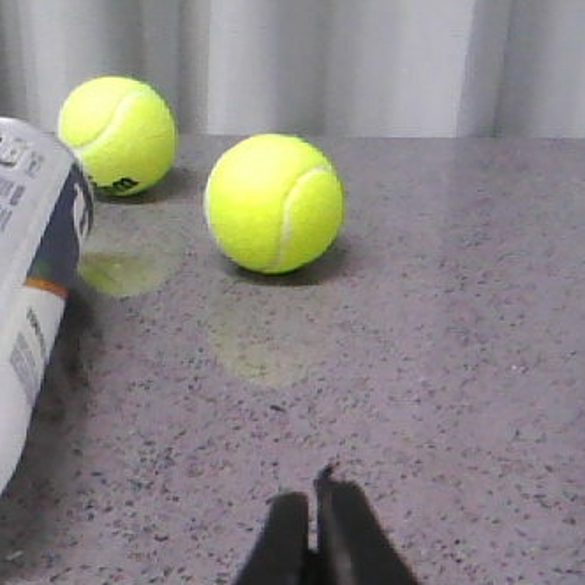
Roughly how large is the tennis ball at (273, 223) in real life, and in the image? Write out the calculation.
Physical size ≈ 6.7 cm
Opposite edges: (273, 134), (273, 273)
Apparent size = 273 − 134 = 139 px
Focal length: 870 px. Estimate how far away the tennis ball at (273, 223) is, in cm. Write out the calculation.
Distance from the camera = focal length × physical size ÷ apparent size = 870 × 6.7 ÷ 139 = 41.9 cm
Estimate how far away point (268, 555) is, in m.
0.094
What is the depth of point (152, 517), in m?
0.276
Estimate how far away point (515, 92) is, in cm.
67.2
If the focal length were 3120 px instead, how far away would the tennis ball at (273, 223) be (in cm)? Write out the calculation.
Distance from the camera = focal length × physical size ÷ apparent size = 3120 × 6.7 ÷ 139 = 150.4 cm
